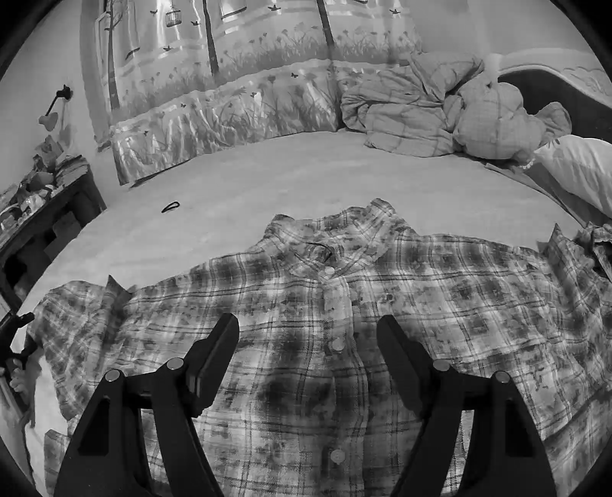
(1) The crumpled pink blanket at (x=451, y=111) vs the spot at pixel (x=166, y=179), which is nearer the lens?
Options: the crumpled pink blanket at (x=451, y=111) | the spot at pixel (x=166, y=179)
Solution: the crumpled pink blanket at (x=451, y=111)
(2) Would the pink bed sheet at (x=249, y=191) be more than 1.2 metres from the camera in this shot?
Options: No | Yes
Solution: No
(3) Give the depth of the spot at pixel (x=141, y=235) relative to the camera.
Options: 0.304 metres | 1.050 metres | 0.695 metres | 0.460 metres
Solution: 0.460 metres
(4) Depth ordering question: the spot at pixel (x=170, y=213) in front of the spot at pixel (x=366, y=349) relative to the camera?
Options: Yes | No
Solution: No
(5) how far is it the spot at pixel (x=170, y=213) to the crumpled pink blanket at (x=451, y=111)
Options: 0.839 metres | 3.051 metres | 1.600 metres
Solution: 0.839 metres
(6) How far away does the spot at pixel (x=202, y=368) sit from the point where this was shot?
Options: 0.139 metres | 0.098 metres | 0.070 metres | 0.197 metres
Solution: 0.070 metres
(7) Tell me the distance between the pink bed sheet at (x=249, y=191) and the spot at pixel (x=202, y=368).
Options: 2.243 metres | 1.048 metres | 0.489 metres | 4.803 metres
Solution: 0.489 metres
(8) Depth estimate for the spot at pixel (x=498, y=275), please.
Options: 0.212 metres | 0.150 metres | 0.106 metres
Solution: 0.212 metres
